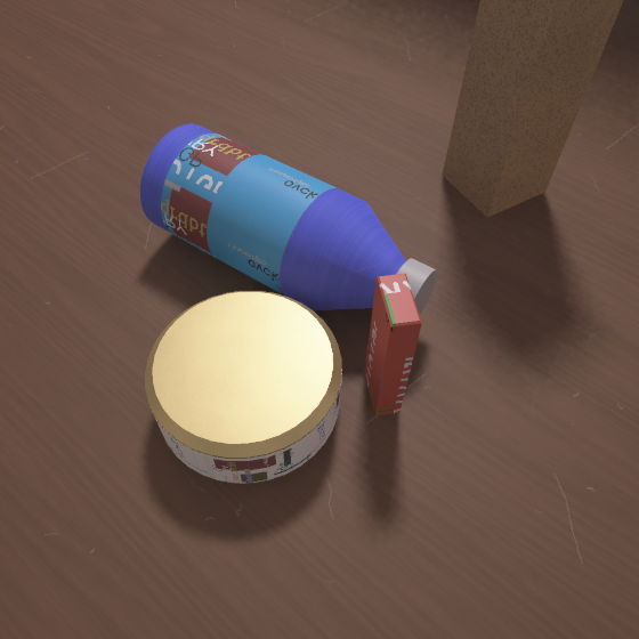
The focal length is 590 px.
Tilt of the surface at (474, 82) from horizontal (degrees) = 90
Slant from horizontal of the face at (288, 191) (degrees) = 4
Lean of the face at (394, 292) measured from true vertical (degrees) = 90
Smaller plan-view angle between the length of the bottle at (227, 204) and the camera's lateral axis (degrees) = 34
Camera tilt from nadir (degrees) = 37
